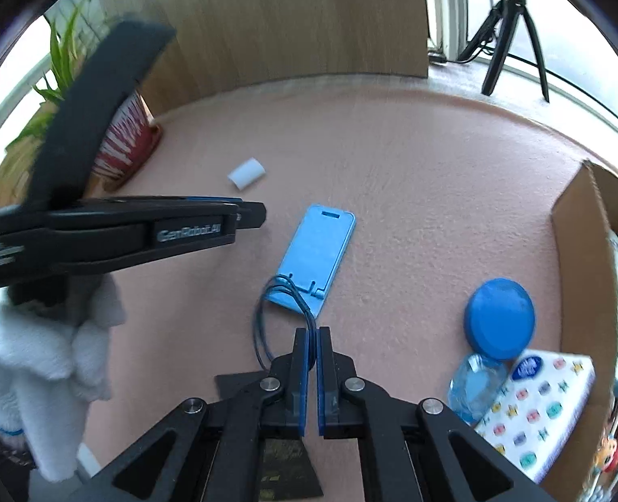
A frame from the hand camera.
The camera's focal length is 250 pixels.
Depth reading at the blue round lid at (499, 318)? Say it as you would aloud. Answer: Four inches
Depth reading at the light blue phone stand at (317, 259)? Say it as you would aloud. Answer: Six inches
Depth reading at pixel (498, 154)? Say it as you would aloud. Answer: Seven inches
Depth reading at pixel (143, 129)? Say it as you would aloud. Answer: Eleven inches
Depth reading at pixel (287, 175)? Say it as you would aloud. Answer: Eight inches
